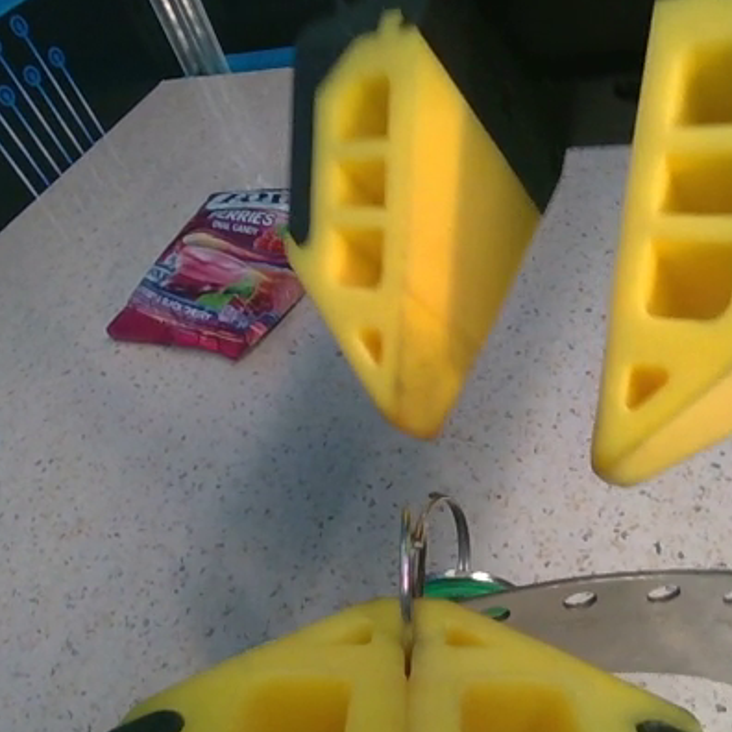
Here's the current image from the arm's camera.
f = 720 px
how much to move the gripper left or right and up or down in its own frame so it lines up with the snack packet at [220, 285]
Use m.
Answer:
0.123 left; 0.084 down
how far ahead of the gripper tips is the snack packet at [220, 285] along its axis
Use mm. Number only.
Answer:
369
